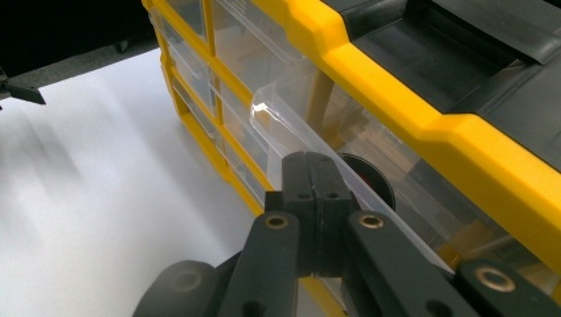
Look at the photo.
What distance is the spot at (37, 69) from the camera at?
134.6 cm

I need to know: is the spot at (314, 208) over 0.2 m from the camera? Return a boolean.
false

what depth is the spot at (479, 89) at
11.4 cm

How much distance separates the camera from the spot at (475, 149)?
9.0 cm

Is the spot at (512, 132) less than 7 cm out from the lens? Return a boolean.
false

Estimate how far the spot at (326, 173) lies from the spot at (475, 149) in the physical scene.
4.8 cm

